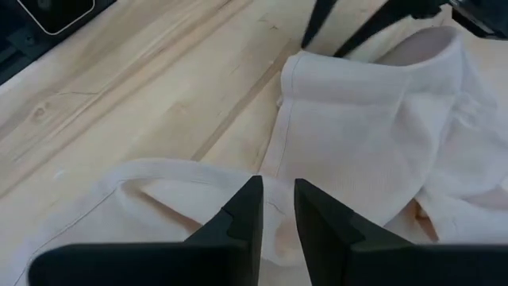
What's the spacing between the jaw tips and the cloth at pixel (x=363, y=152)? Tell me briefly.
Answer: Measured at the fingertips, my distance to the cloth at pixel (x=363, y=152) is 88 mm.
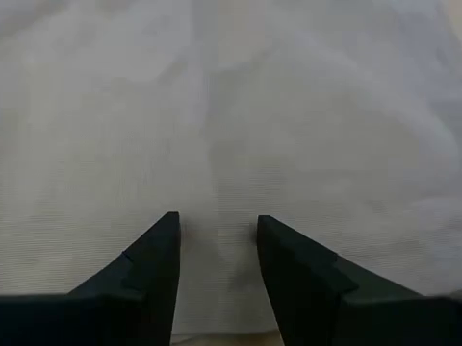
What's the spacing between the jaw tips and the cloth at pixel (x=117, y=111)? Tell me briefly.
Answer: Measured at the fingertips, my distance to the cloth at pixel (x=117, y=111) is 61 mm.
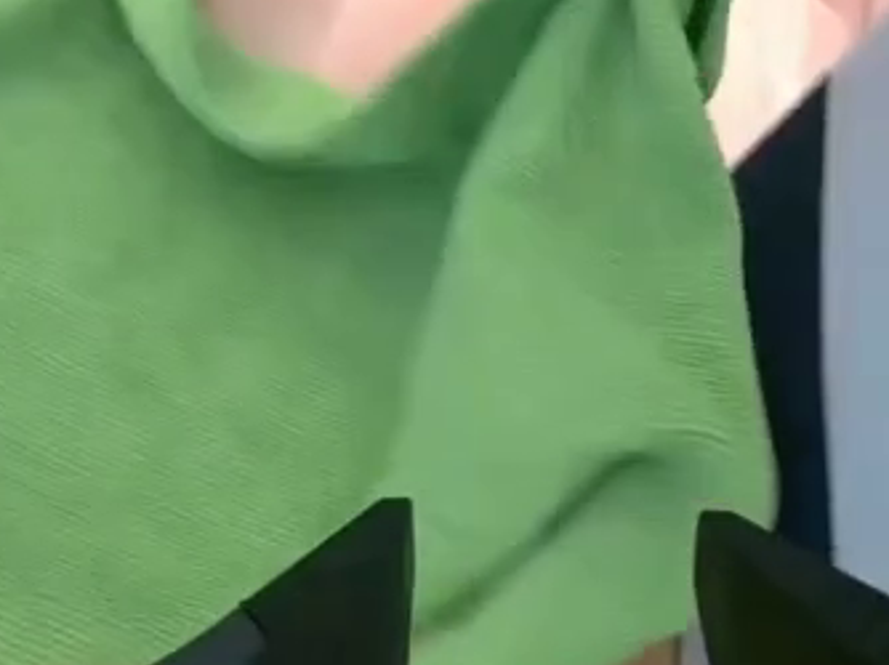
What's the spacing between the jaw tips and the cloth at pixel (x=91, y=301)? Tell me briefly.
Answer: Measured at the fingertips, my distance to the cloth at pixel (x=91, y=301) is 184 mm.
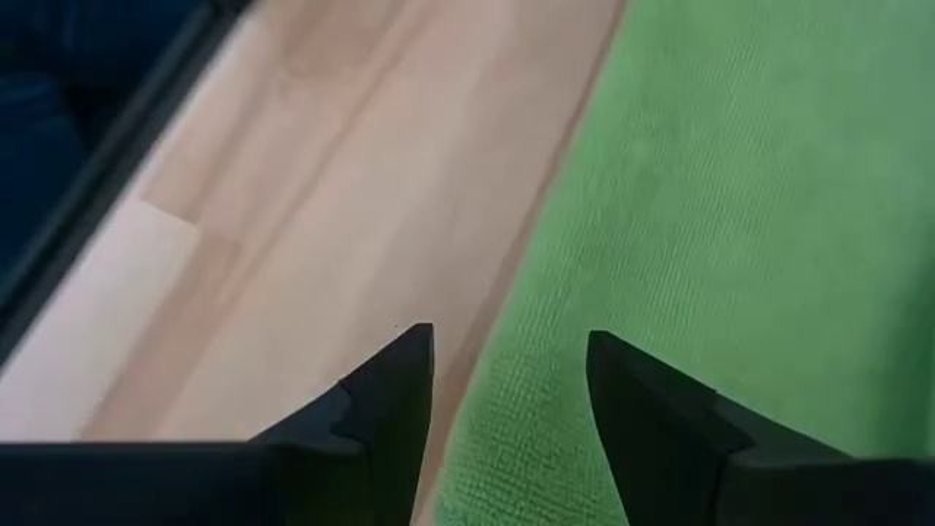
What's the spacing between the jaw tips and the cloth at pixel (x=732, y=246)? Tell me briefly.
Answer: Measured at the fingertips, my distance to the cloth at pixel (x=732, y=246) is 86 mm.
